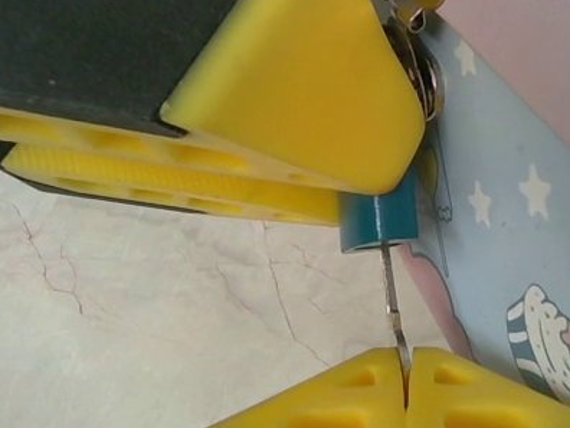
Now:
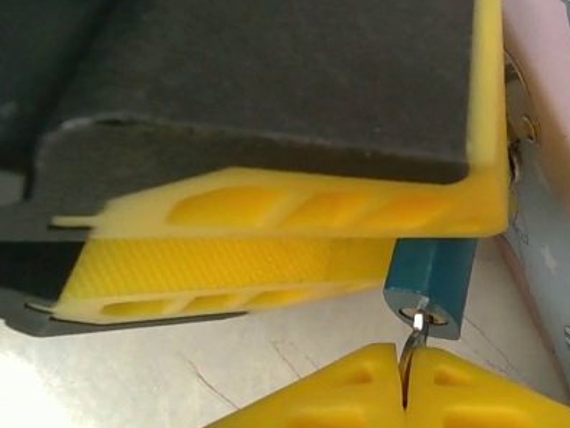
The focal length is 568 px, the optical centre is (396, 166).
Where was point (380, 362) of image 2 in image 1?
moved
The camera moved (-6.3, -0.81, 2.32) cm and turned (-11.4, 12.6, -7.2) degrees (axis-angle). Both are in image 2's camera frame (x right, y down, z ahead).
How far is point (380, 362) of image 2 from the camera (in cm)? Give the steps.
In image 1: it moved, so can't triangulate
Depth ≈ 8.4 cm
